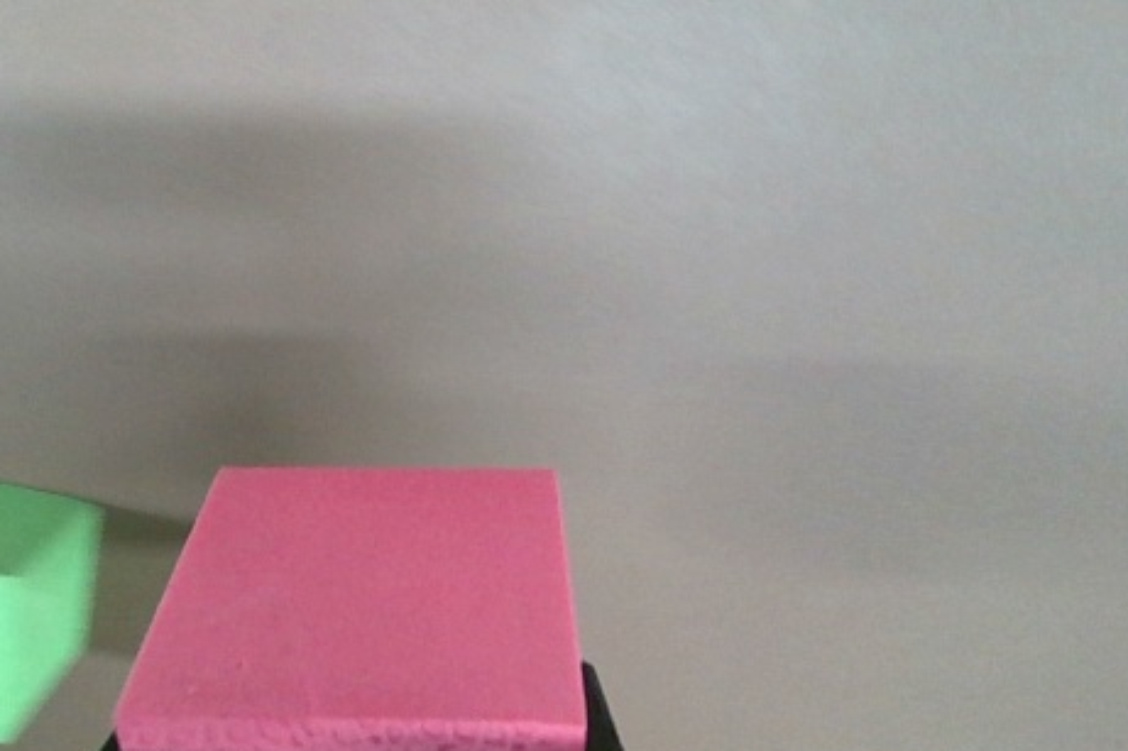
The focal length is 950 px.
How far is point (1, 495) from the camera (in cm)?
33.3
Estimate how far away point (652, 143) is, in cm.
30.9
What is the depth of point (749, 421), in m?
0.332
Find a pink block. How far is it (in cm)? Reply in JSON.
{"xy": [351, 725], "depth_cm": 11.4}
